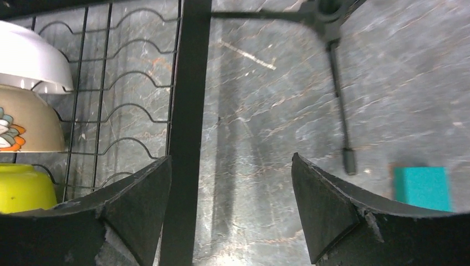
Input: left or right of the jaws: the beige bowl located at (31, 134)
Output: left
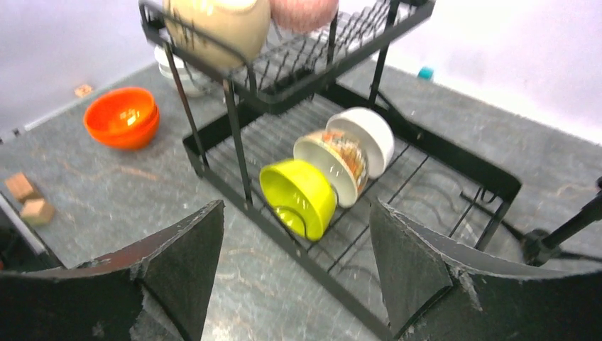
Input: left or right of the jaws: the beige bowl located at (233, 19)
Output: left
